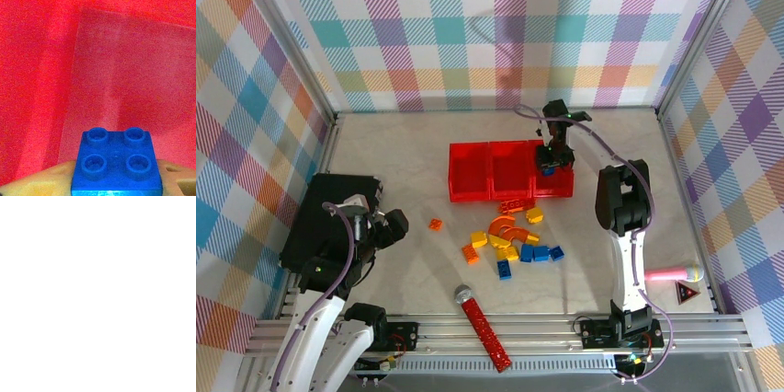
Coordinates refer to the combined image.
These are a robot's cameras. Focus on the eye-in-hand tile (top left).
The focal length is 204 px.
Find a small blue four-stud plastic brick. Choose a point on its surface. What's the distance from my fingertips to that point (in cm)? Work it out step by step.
Where the fingertips would meet: pixel (116, 171), depth ≈ 9.3 cm
Small blue four-stud plastic brick: pixel (116, 168), depth ≈ 7.3 cm
Forward = object depth - fingertip depth = 7.3 - 9.3 = -2.0 cm
Right of the fingertips ≈ 0.0 cm
Down from the fingertips ≈ -0.9 cm
Distance = √(forward² + right² + down²) = √((-2.0)² + 0.0² + (-0.9)²) = 2.2 cm
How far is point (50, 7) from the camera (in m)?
0.083
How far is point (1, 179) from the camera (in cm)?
7.2
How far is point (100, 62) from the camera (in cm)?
12.8
